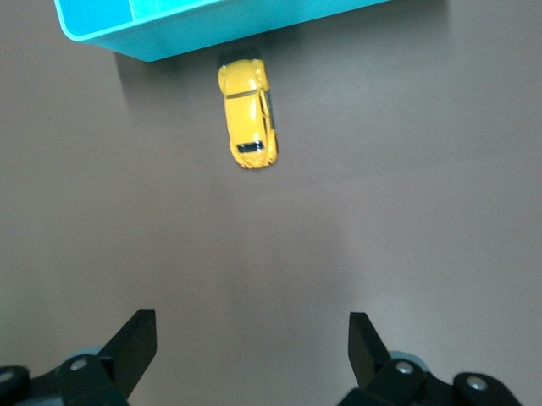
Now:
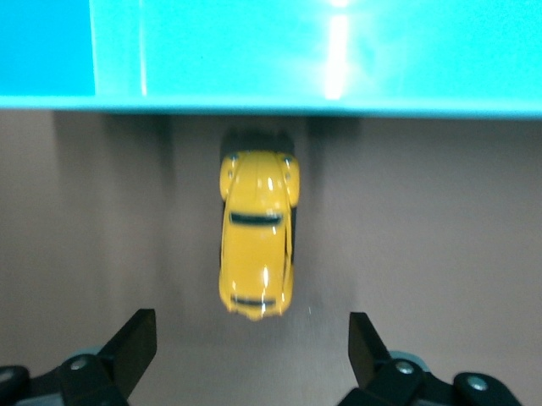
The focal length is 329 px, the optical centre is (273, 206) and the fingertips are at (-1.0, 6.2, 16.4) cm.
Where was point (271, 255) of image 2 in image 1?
[253, 112]
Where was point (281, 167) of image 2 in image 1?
[252, 65]
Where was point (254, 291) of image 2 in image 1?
[248, 139]
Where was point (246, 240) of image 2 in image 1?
[237, 107]
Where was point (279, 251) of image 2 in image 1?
[258, 109]
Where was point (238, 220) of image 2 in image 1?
[231, 97]
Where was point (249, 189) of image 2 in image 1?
[235, 79]
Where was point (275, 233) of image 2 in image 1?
[253, 99]
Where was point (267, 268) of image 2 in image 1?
[253, 123]
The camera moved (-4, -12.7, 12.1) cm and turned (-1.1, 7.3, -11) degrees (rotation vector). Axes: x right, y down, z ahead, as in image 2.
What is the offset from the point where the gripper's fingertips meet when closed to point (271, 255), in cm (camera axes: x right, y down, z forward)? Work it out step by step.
In image 1: (253, 112)
Lens distortion: small
With the camera's turn undone = (253, 112) rotated by (1.1, -7.3, 11) degrees = (230, 98)
Disparity in y = 98 - 255 = -157 px
Pixels from centre = 98 - 206 = -108 px
Depth = (focal length · move down - pixels from centre · move ahead) / disparity = (329 · (-12.7) - (-108) · 12.1) / (-157) = (-4178.3 - (-1306.8)) / (-157) = -2871.5 / (-157) = 18.3 cm
Right of the camera = (x - centre x) · depth / focal length = (271 - 273) · 18.3 / 329 = -0.1 cm
Down from the camera = (y - centre y) · depth / focal length = (255 - 206) · 18.3 / 329 = 2.7 cm
Offset = (right, down, depth) - fingertips = (-0.1, 2.7, 18.3) - (-1.0, 6.2, 16.4) = (0.9, -3.5, 1.9) cm
Between the fingers? no
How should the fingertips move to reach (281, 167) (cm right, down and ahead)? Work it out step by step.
In image 1: (252, 65)
Lens distortion: small
With the camera's turn undone = (252, 65) rotated by (1.1, -7.3, 11) degrees = (238, 50)
Disparity in y = 50 - 167 = -117 px
Pixels from centre = 50 - 206 = -156 px
Depth = (focal length · move down - pixels from centre · move ahead) / disparity = (329 · (-12.7) - (-156) · 12.1) / (-117) = (-4178.3 - (-1887.6)) / (-117) = -2290.7 / (-117) = 19.6 cm
Right of the camera = (x - centre x) · depth / focal length = (281 - 273) · 19.6 / 329 = 0.5 cm
Down from the camera = (y - centre y) · depth / focal length = (167 - 206) · 19.6 / 329 = -2.3 cm
Offset = (right, down, depth) - fingertips = (0.5, -2.3, 19.6) - (-1.0, 6.2, 16.4) = (1.5, -8.5, 3.2) cm
Between the fingers? no
